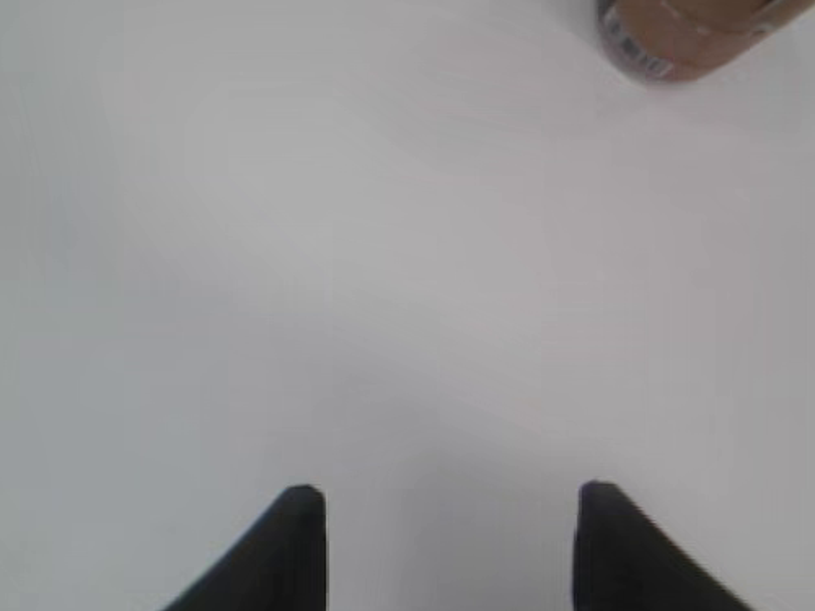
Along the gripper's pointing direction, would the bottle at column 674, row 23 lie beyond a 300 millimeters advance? nope
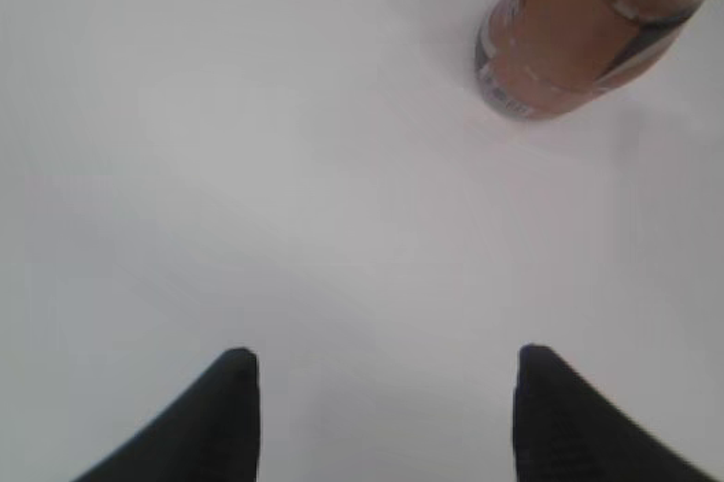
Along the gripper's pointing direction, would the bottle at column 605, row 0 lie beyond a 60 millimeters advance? yep
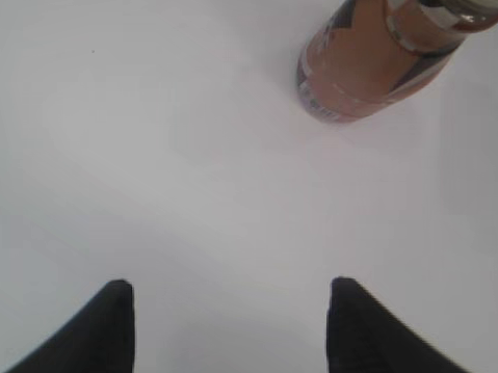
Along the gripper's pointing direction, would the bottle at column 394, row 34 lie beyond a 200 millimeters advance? nope
